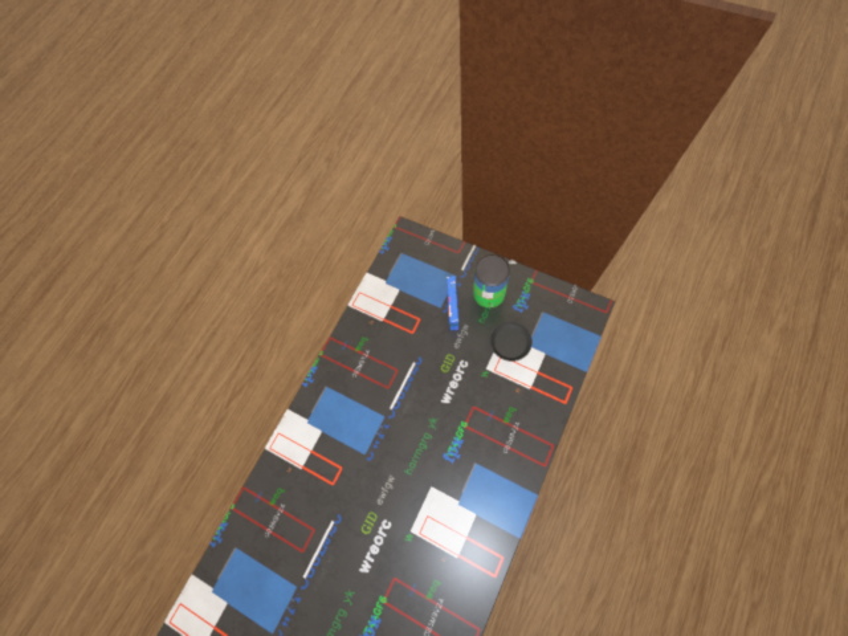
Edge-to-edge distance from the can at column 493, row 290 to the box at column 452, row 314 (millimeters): 37mm
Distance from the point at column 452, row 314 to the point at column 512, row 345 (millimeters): 139mm
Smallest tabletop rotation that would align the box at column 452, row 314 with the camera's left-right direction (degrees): 88°
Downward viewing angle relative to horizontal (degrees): 70°
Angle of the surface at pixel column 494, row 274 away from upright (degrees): 89°
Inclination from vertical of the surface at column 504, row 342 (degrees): 90°
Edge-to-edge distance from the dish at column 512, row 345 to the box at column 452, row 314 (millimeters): 67mm
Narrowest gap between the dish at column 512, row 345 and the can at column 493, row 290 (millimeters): 40mm
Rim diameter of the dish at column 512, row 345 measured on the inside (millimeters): 82mm
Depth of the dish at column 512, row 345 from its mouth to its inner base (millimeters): 10mm
